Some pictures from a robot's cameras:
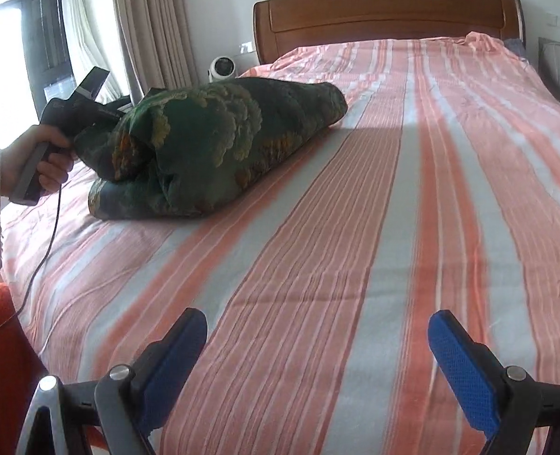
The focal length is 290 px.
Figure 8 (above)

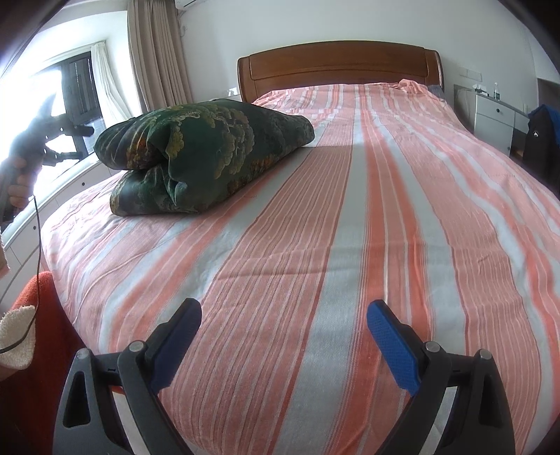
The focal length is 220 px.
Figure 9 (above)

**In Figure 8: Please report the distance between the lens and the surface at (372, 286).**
The surface at (372, 286) sits about 164mm away.

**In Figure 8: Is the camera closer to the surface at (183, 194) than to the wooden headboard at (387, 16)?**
yes

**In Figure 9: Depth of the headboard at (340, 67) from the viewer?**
About 1288mm.

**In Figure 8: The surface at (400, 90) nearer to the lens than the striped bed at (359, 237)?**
no

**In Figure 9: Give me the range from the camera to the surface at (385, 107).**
Its depth is about 1021mm.

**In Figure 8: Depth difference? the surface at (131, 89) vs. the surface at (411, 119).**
Roughly 1619mm.

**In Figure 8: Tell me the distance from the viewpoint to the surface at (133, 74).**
Roughly 2003mm from the viewpoint.

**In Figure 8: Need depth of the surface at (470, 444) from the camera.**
It's 74mm away.

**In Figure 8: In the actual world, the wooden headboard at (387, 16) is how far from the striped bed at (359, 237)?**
It comes to 1855mm.

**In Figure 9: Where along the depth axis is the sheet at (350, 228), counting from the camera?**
About 179mm from the camera.

